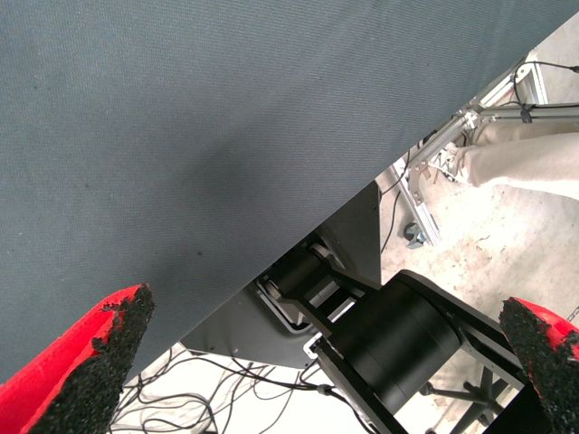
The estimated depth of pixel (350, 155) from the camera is 18 cm.
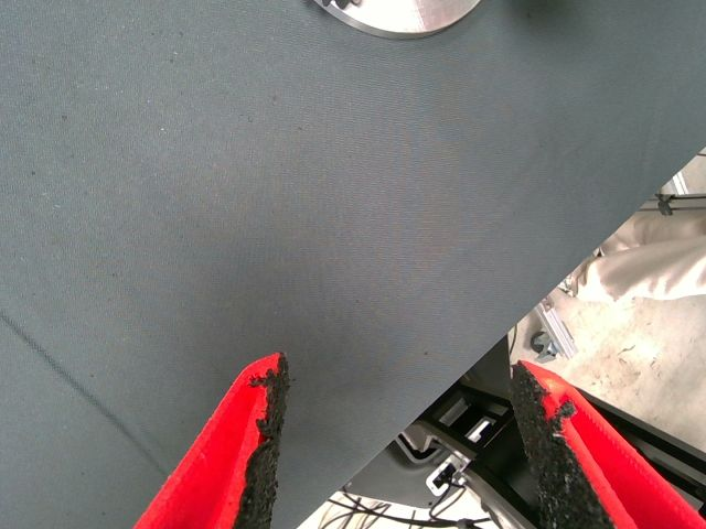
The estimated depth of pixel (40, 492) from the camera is 18 cm.
